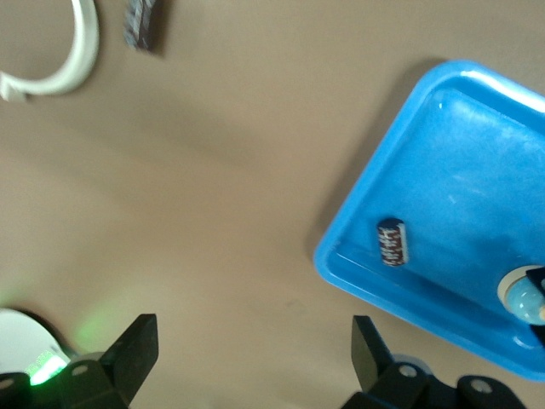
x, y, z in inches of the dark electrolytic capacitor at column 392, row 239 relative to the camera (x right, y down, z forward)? (5.0, 1.3, 13.9)
